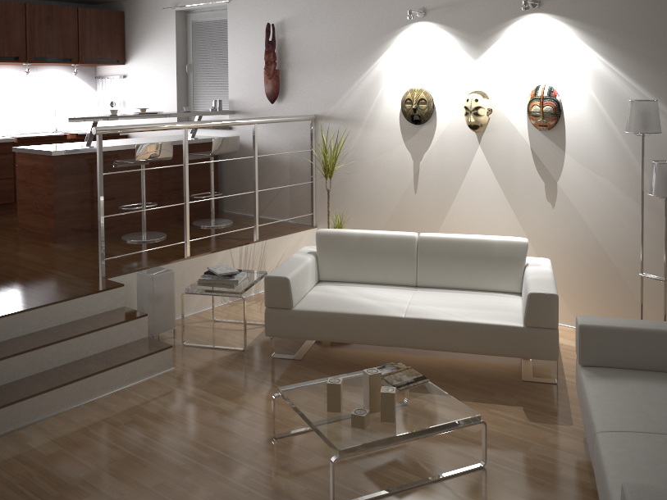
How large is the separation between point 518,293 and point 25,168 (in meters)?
4.30

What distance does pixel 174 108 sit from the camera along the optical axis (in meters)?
7.84

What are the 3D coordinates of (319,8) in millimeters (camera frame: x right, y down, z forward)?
(-125, -2193, 6320)

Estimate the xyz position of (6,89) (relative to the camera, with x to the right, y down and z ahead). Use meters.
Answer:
(-3.69, -1.78, 7.86)

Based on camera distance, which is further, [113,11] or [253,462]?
[113,11]

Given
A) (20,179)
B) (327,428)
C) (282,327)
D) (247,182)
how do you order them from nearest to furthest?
1. (327,428)
2. (282,327)
3. (20,179)
4. (247,182)

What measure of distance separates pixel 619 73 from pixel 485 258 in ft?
5.16

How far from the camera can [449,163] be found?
580 cm

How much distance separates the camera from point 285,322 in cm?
465

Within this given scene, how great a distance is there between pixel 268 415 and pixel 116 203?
3.22m

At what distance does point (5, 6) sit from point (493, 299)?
18.7ft

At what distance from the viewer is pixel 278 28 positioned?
6672 mm

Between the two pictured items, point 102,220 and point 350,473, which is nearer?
point 350,473

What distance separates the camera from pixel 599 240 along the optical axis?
5168 mm

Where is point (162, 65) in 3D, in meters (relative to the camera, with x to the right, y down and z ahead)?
(-1.94, -2.05, 7.86)

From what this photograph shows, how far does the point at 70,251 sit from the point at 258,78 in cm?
244

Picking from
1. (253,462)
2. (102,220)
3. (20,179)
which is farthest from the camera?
(20,179)

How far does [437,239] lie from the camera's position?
5.00 metres

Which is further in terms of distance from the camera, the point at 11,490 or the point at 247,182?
the point at 247,182

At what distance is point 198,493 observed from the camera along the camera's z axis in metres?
3.38

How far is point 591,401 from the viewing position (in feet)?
11.0

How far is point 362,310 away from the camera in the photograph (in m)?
4.57

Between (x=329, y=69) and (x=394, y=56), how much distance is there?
721mm
